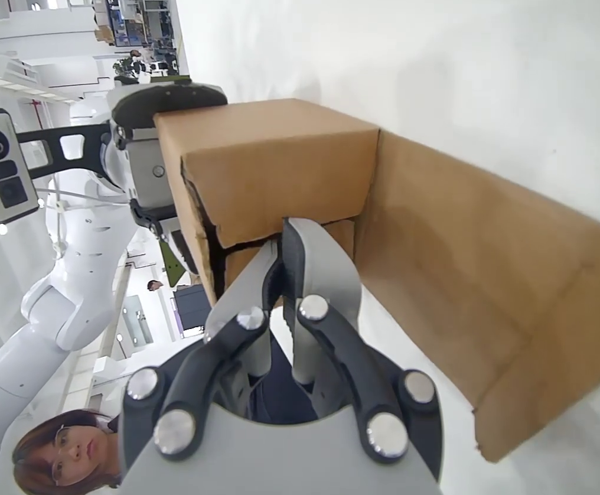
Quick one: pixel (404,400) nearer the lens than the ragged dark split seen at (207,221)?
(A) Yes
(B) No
A
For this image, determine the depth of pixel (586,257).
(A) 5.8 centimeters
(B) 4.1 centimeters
A
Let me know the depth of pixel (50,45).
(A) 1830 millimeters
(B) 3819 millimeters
B
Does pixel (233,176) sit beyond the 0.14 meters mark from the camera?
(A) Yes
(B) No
B
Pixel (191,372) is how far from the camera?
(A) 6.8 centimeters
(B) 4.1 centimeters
A
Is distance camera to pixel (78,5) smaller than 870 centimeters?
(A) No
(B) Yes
B
